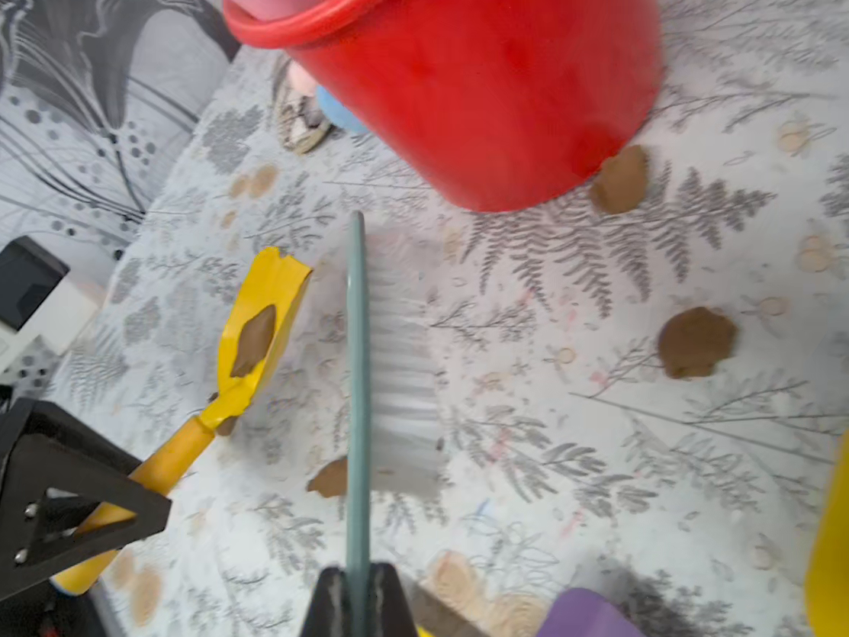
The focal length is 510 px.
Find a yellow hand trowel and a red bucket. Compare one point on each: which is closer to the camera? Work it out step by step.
Yellow hand trowel: pixel (259, 343), depth ≈ 28.6 cm
Red bucket: pixel (478, 35), depth ≈ 20.9 cm
Comparison: 20.9 < 28.6
Closer: red bucket
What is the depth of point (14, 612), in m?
0.416
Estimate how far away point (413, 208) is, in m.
0.381
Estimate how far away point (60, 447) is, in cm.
24.1
